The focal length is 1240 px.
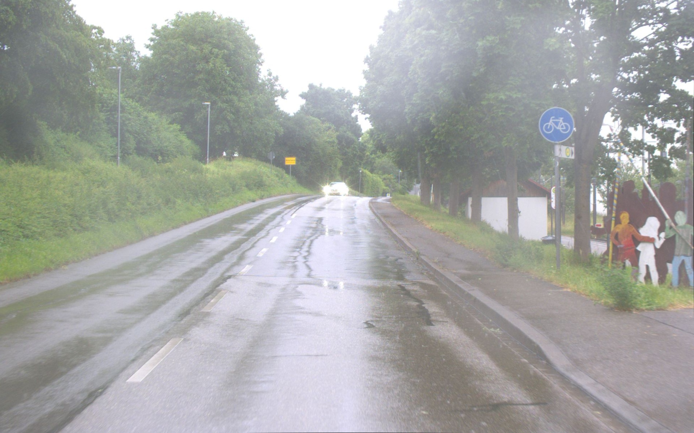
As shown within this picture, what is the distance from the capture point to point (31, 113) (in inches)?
2226

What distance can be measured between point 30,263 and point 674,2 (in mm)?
15184

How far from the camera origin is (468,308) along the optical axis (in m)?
16.7

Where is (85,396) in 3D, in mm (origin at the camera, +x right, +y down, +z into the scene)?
(-1954, 1380, 9352)

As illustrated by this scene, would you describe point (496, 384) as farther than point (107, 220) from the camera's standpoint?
No

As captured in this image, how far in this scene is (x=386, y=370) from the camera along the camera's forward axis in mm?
11049

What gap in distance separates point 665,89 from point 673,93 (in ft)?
0.86

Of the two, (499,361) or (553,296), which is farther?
(553,296)

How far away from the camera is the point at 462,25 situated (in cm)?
2575

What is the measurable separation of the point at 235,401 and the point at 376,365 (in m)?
2.23

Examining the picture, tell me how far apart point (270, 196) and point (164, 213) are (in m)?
36.9

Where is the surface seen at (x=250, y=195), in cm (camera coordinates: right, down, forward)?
(-529, -95, 6948)

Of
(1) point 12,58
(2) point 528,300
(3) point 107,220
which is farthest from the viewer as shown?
(1) point 12,58

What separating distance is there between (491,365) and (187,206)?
36.3 m

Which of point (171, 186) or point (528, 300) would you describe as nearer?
point (528, 300)

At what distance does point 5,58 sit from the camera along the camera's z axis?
4634 cm

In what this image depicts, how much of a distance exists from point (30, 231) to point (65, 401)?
16.5 m

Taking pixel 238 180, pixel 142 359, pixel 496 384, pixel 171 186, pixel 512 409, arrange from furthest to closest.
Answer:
1. pixel 238 180
2. pixel 171 186
3. pixel 142 359
4. pixel 496 384
5. pixel 512 409

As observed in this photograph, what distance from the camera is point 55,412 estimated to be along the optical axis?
8.66 meters

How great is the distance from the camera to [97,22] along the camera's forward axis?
2140 inches

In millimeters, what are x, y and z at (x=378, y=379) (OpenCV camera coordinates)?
(286, 1397, 10388)

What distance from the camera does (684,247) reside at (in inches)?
787

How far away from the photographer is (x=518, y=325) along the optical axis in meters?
13.9
